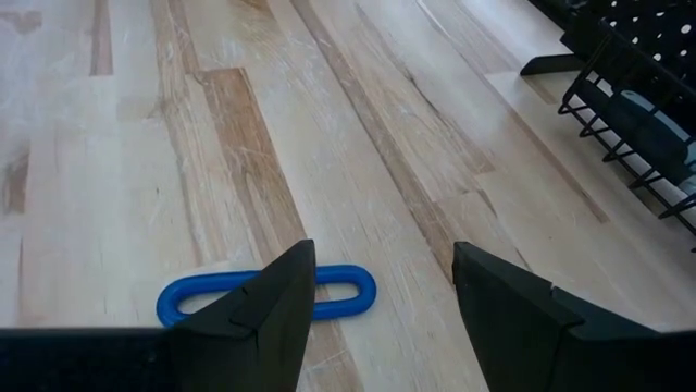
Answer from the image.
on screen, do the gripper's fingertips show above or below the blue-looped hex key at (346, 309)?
above

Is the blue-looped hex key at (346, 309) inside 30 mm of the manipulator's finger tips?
no

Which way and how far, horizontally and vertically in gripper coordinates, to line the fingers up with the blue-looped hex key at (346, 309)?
left by 14 mm and down by 57 mm

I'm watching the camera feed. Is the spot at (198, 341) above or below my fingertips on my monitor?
below

